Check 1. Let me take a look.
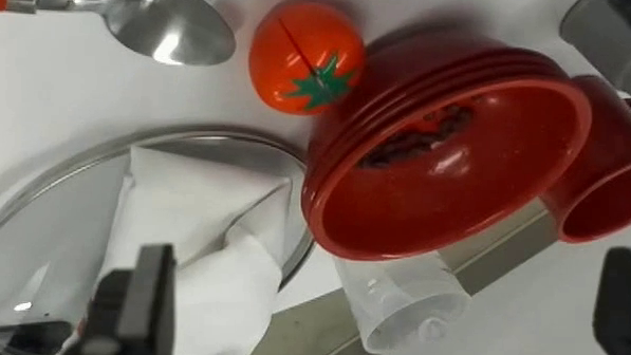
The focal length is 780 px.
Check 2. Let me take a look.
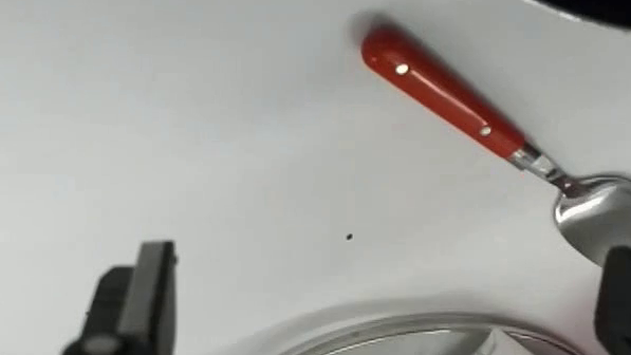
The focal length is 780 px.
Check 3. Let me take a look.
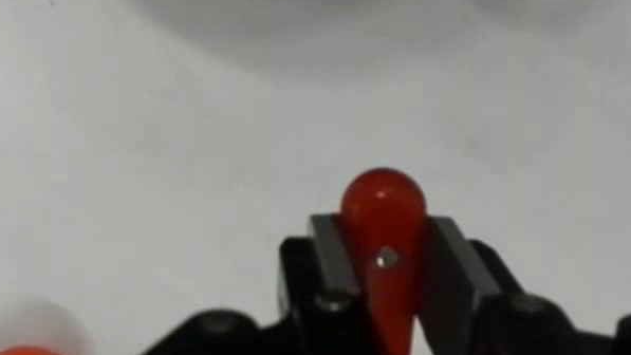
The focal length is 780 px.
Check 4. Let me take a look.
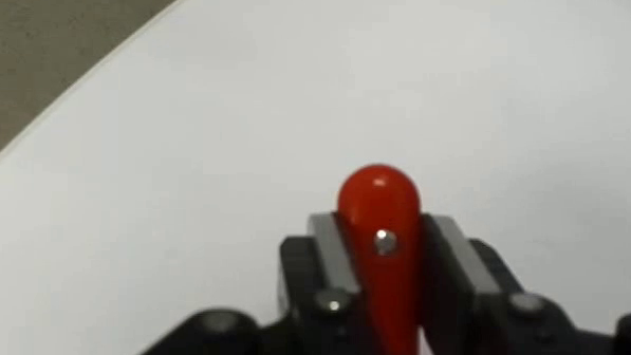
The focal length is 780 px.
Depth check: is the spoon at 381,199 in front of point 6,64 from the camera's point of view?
Yes

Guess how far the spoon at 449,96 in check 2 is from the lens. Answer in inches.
12.5 in

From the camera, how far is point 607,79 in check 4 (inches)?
8.7 in

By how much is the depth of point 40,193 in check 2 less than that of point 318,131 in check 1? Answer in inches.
3.5 in

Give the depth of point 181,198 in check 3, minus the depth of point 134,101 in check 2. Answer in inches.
4.4 in

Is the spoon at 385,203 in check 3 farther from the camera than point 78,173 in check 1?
No

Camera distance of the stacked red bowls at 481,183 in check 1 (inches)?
19.6 in

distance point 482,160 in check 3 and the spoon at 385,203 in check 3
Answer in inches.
9.9 in

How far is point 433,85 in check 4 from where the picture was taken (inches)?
8.7 in

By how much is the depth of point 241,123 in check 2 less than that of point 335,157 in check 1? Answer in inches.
2.9 in

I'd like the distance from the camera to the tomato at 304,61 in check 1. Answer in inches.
14.6 in

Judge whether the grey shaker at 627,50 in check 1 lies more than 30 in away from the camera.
No

